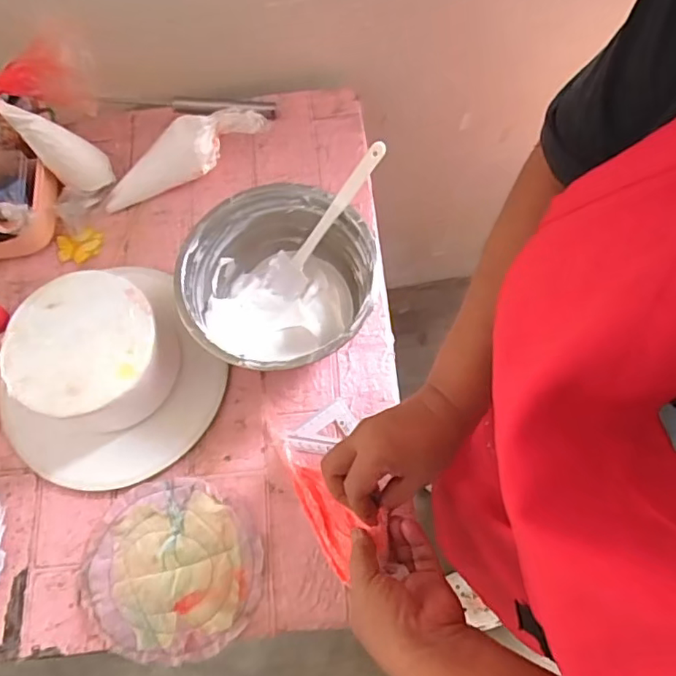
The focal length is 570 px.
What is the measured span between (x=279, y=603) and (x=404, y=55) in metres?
0.67

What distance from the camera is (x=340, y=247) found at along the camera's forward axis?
0.60 meters

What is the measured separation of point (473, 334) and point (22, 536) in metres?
0.48

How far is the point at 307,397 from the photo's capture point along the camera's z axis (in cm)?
59.7

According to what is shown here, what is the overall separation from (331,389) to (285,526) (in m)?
0.14

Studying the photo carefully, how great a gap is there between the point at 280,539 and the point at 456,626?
0.22 metres

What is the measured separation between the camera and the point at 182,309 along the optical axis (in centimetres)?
53.2

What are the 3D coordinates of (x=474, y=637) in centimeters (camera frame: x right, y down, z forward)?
(8.8, 19.4, 36.4)

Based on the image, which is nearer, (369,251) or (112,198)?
(369,251)

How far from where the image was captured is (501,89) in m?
0.81

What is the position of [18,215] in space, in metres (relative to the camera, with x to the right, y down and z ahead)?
(-0.337, -0.129, 0.598)

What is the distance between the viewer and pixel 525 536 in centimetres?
20.1

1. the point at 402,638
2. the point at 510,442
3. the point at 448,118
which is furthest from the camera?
the point at 448,118

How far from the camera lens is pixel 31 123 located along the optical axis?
1.989 feet

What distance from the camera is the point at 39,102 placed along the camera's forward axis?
65.5cm

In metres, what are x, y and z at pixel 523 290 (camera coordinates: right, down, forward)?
(0.092, -0.023, 0.281)

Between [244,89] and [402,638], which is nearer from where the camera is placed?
[402,638]

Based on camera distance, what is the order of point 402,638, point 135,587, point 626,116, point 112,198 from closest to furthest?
point 626,116 < point 402,638 < point 135,587 < point 112,198

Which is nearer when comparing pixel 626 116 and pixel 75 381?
pixel 626 116

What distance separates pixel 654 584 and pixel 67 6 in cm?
70.5

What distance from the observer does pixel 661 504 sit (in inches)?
7.84

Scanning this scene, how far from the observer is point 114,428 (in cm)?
58.7

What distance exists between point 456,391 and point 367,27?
1.596 feet
